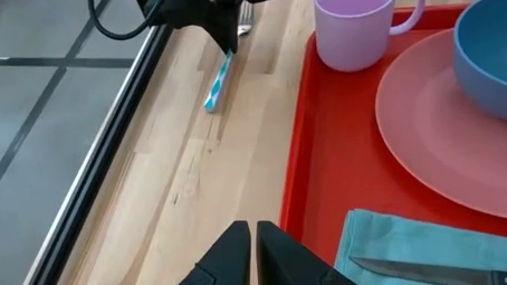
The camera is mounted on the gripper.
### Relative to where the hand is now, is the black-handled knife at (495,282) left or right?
right

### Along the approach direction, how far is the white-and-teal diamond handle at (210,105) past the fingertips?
15.2 inches

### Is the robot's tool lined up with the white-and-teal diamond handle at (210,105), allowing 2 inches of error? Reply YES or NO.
YES

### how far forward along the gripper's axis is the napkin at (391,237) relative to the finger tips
7.9 inches

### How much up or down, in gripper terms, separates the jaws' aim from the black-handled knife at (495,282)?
down: 4.9 inches

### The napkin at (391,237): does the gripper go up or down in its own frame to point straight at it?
down

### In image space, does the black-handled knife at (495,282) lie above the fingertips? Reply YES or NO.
NO

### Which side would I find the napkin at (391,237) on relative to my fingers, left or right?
right

